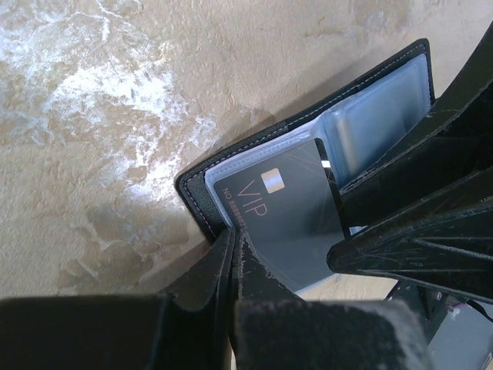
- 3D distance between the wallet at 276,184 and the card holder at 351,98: 5.5 cm
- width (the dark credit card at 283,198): 4.8 cm
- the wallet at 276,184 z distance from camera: 14.4 cm
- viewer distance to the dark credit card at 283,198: 14.7 cm
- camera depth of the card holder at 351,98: 14.4 cm
